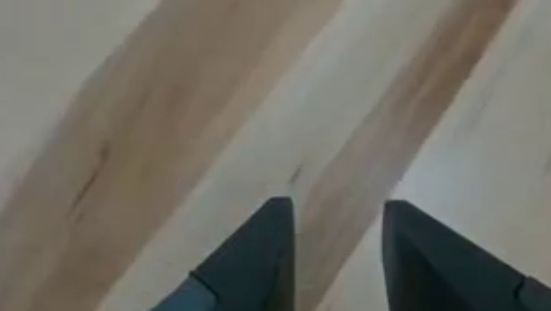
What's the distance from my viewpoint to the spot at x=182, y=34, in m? Estimated at 0.187 m.
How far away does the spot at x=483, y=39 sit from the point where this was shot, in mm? It's roughly 194 mm from the lens.
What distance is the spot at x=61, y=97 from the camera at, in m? Its depth is about 0.178 m.
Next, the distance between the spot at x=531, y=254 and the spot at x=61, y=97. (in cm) I get 14.5 cm.
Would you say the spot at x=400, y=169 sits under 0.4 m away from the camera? Yes.
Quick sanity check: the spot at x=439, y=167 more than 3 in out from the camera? Yes.
